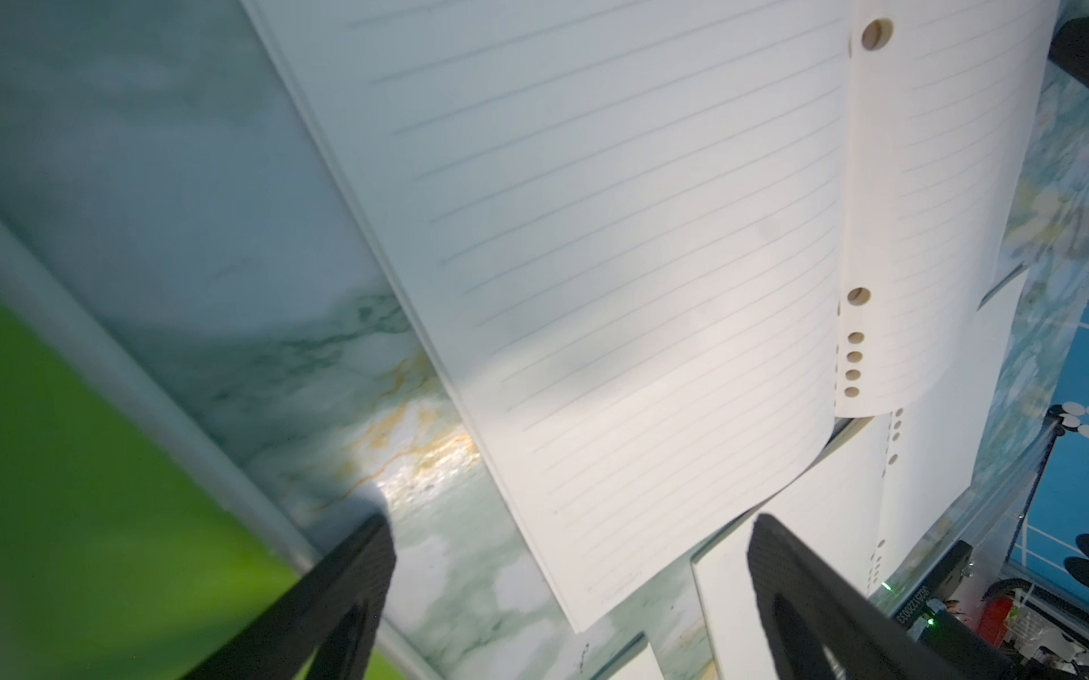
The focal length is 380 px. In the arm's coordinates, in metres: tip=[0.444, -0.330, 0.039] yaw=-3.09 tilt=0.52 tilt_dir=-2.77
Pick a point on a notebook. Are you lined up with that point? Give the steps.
Notebook: at (678, 204)
Where the gripper would land: (529, 484)
Gap right in the image ≈ 0.045 m
Gap up in the image ≈ 0.074 m
Image right, in the arm's axes = (cos(yaw), sin(yaw)) = (cos(-3.09), sin(-3.09)) = (-0.999, -0.052)
Image up, in the arm's axes = (-sin(yaw), cos(yaw)) = (0.052, -0.999)
Move = gap right · image right + gap up · image up = 0.045 · (-0.999, -0.052) + 0.074 · (0.052, -0.999) = (-0.041, -0.076) m
Target = tip + move = (0.444, -0.330) + (-0.041, -0.076) = (0.403, -0.406) m
Length of the move = √((-0.041)² + (-0.076)²) = 0.086 m
Lined up (within 0.02 m)? 0.086 ≥ 0.02, so no
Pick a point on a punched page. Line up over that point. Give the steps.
Punched page: at (947, 88)
Where the gripper would land: (529, 484)
Gap right in the image ≈ 0.167 m
Gap up in the image ≈ 0.111 m
Image right, in the arm's axes = (cos(yaw), sin(yaw)) = (cos(-3.09), sin(-3.09)) = (-0.999, -0.052)
Image up, in the arm's axes = (-sin(yaw), cos(yaw)) = (0.052, -0.999)
Move = gap right · image right + gap up · image up = 0.167 · (-0.999, -0.052) + 0.111 · (0.052, -0.999) = (-0.161, -0.120) m
Target = tip + move = (0.444, -0.330) + (-0.161, -0.120) = (0.283, -0.450) m
Length of the move = √((-0.161)² + (-0.120)²) = 0.201 m
Already lined up (within 0.02 m)? 0.201 ≥ 0.02, so no
